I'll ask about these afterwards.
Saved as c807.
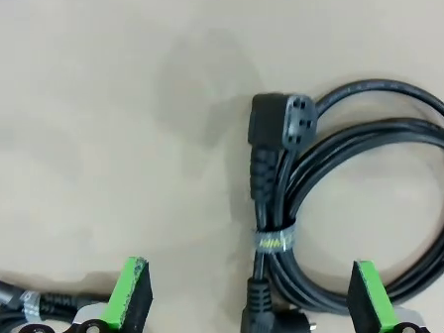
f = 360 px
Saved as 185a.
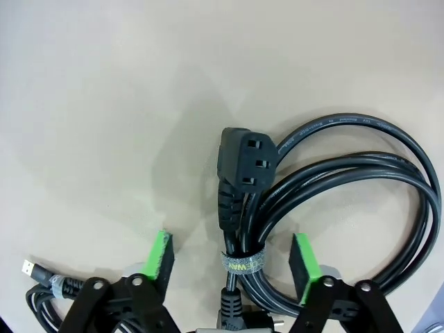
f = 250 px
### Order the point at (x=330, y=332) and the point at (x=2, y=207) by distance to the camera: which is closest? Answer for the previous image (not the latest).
point at (x=2, y=207)

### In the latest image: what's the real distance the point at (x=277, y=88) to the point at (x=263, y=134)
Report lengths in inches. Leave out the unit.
1.7

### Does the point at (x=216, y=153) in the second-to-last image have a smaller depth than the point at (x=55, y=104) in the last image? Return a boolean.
False

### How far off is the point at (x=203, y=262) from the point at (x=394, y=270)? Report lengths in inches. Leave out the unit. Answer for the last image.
5.8

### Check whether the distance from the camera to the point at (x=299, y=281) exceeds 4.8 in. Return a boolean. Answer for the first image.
True

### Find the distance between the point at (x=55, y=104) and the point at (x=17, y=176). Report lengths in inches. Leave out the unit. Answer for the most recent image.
2.7

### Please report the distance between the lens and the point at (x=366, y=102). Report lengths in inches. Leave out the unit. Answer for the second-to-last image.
7.1

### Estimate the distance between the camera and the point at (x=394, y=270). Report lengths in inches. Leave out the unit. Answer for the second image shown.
6.0

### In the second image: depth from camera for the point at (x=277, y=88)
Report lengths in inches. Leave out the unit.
4.6

